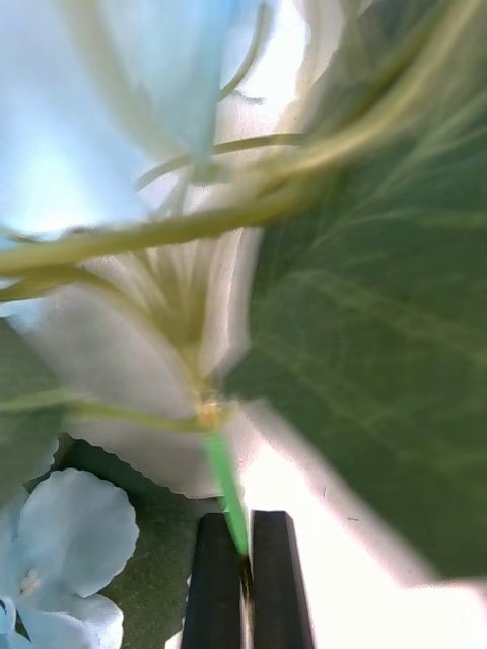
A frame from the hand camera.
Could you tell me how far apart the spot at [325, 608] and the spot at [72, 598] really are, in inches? 3.0
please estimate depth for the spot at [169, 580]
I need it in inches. 4.7
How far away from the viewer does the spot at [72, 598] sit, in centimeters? 10.6
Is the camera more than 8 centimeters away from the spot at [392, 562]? yes
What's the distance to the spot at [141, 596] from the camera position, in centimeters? 11.9
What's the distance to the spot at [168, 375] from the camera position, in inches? 4.3
